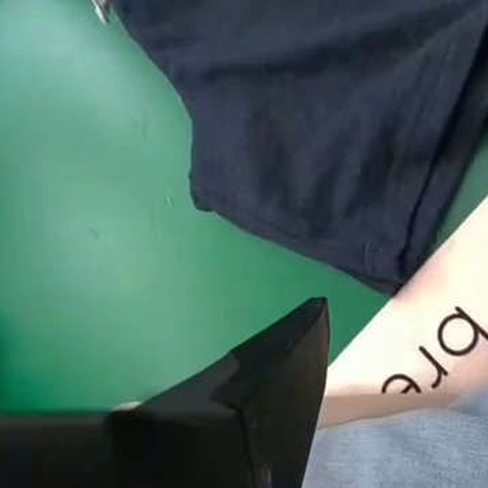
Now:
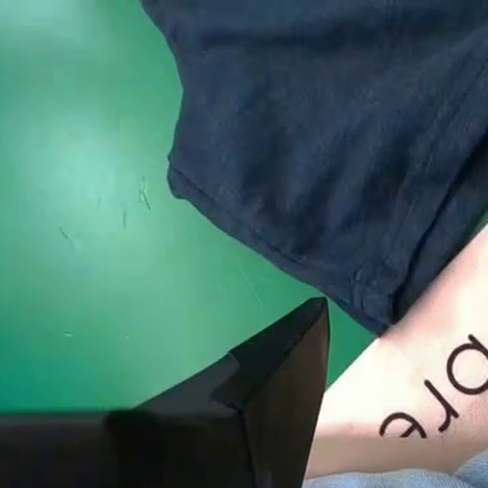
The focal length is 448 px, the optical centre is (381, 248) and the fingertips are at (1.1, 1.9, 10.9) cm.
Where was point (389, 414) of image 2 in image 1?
[390, 376]
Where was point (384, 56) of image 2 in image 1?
[361, 68]
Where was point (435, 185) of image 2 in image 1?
[418, 163]
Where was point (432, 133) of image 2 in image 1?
[410, 121]
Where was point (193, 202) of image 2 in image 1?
[217, 210]
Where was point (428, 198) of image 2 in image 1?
[414, 175]
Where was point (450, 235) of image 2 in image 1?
[436, 205]
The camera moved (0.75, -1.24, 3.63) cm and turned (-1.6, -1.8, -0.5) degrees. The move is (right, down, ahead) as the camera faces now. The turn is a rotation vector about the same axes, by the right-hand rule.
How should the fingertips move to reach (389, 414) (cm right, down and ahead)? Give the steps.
In image 1: (390, 376)
Lens distortion: small
With the camera's turn undone = (390, 376) rotated by (1.6, 1.8, 0.5) degrees = (403, 363)
Parallax in y = 363 - 414 = -51 px
Pixels from centre = 363 - 248 = 115 px
Depth = (focal length · move down - pixels from centre · move ahead) / parallax = (448 · (-1.24) - 115 · 3.63) / (-51) = (-555.52 - 417.45) / (-51) = -972.97 / (-51) = 19.1 cm
Right of the camera = (x - centre x) · depth / focal length = (389 - 381) · 19.1 / 448 = 0.3 cm
Down from the camera = (y - centre y) · depth / focal length = (414 - 248) · 19.1 / 448 = 7.1 cm
From the fingertips = (right, down, depth) - fingertips = (0.3, 7.1, 19.1) - (1.1, 1.9, 10.9) = (-0.8, 5.2, 8.2) cm
Between the fingers? no
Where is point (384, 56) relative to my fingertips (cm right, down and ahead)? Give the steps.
In image 1: (361, 68)
Lens distortion: small
With the camera's turn undone = (361, 68) rotated by (1.6, 1.8, 0.5) degrees = (377, 53)
Parallax in x = 377 - 384 = -7 px, too small to triangulate
Depth by eye ≈ 20.7 cm
Right of the camera = (x - centre x) · depth / focal length = (384 - 381) · 20.7 / 448 = 0.1 cm
Down from the camera = (y - centre y) · depth / focal length = (56 - 248) · 20.7 / 448 = -8.9 cm
From the fingertips = (right, down, depth) - fingertips = (0.1, -8.9, 20.7) - (1.1, 1.9, 10.9) = (-1.0, -10.8, 9.8) cm
Between the fingers? no
